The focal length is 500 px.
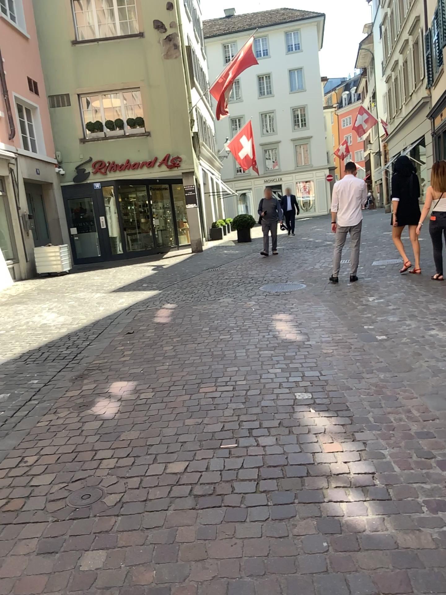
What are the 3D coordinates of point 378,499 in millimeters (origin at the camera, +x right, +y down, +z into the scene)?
(657, 865, 2113)

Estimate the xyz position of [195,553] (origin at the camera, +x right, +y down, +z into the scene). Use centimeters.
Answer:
(-11, 97, 188)

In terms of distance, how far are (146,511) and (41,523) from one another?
1.53ft

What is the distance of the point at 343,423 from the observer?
286 centimetres

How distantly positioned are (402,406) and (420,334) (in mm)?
1672

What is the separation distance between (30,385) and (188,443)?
1940 millimetres

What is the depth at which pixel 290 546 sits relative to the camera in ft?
6.12

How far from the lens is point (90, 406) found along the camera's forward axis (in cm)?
351

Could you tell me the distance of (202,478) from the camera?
7.85ft

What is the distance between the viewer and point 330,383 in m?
3.51

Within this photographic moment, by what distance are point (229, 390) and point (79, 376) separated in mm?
1446

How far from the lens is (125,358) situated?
4613 mm

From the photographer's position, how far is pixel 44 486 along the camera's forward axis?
98.8 inches

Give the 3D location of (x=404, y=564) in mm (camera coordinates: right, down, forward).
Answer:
(626, 933, 1728)

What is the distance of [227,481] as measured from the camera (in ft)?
7.71

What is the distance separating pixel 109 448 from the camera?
2830mm

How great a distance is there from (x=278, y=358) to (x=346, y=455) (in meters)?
1.72
